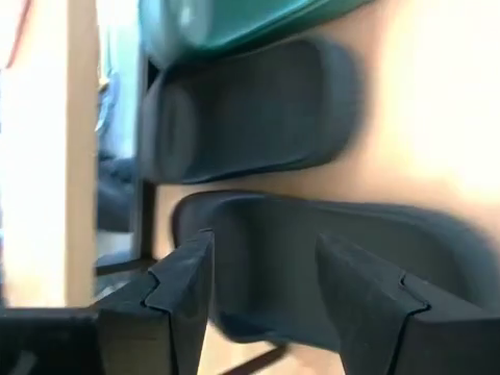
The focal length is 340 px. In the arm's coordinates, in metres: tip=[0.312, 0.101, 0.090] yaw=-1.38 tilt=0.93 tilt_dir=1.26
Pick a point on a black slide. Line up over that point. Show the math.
Black slide: pixel (253, 114)
Going straight down, the gripper lands at: (367, 237)
Gap right in the image ≈ -0.065 m
Gap up in the image ≈ 0.068 m
Image right, in the arm's axes = (cos(yaw), sin(yaw)) = (cos(-1.38), sin(-1.38)) = (0.190, -0.982)
Image up, in the arm's axes = (-sin(yaw), cos(yaw)) = (0.982, 0.190)
Move = gap right × image right + gap up × image up = -0.065 × (0.190, -0.982) + 0.068 × (0.982, 0.190) = (0.054, 0.077) m
Goal = tip + move = (0.312, 0.101) + (0.054, 0.077) = (0.366, 0.178) m
Length of the move = √(0.054² + 0.077²) = 0.094 m
Lined up to begin with (within 0.02 m)? 0.094 ≥ 0.02, so no
